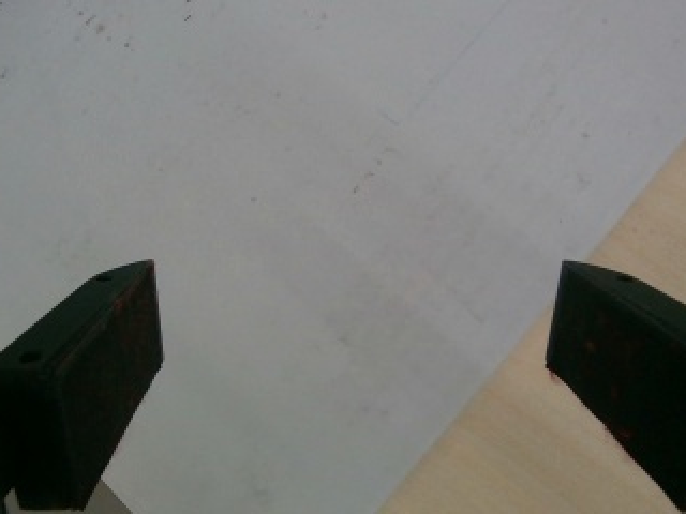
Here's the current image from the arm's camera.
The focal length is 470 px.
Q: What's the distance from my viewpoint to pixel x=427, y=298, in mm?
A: 258mm
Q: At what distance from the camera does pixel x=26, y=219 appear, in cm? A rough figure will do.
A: 28cm
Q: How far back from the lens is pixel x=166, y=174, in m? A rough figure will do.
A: 0.28m
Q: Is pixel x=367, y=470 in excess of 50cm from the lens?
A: no
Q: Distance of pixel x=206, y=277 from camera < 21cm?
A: no
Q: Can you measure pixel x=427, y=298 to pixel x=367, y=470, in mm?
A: 96mm
